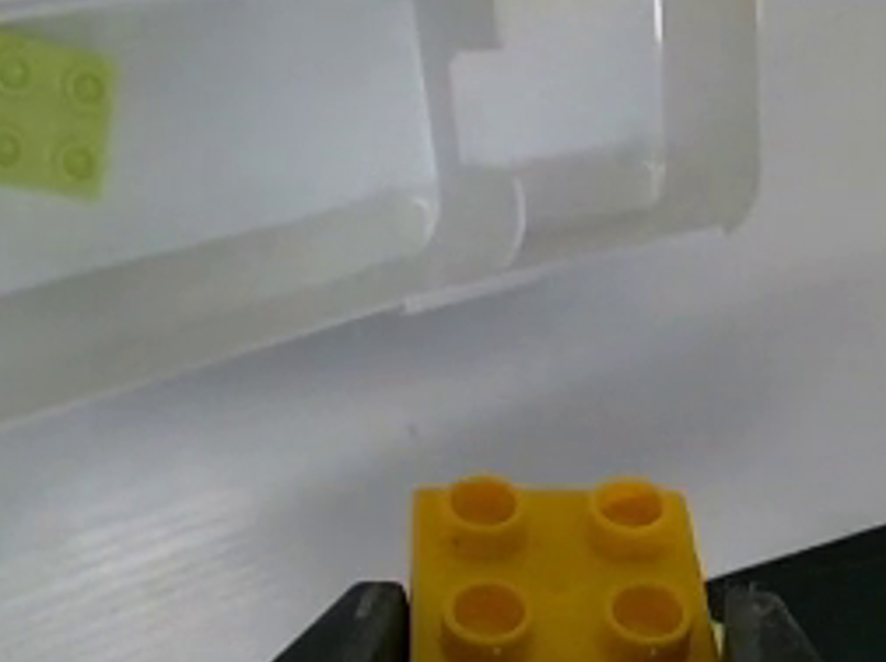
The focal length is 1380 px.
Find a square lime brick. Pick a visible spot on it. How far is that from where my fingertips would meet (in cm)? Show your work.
Where the fingertips would meet: pixel (539, 622), depth ≈ 14.9 cm
Square lime brick: pixel (22, 106), depth ≈ 28.9 cm
Ahead = object depth - fingertip depth = 28.9 - 14.9 = 14.0 cm
Right of the fingertips ≈ -11.5 cm
Down from the fingertips ≈ -9.3 cm
Total distance = √(ahead² + right² + down²) = √(14.0² + (-11.5)² + (-9.3)²) = 20.4 cm
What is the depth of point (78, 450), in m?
0.337
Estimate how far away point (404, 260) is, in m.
0.382
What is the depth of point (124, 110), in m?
0.323
